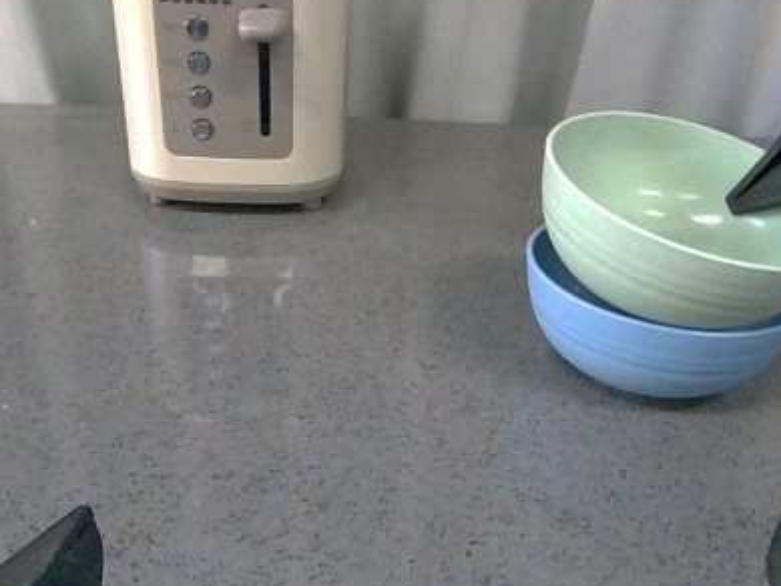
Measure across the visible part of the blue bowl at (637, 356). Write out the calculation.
Physical size ≈ 10.9 cm
Edge pixels: (531, 295), (774, 360)
Size in the image = √((774 − 531)² + (360 − 295)²) = 252 px
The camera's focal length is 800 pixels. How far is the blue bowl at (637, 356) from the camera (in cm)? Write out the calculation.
Distance from the camera = focal length × physical size ÷ size in the image = 800 × 10.9 ÷ 252 = 34.6 cm
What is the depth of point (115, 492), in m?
0.319
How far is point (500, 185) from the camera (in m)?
0.640
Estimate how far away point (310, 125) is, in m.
0.529
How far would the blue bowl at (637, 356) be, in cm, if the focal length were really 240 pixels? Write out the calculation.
Distance from the camera = focal length × physical size ÷ size in the image = 240 × 10.9 ÷ 252 = 10.4 cm
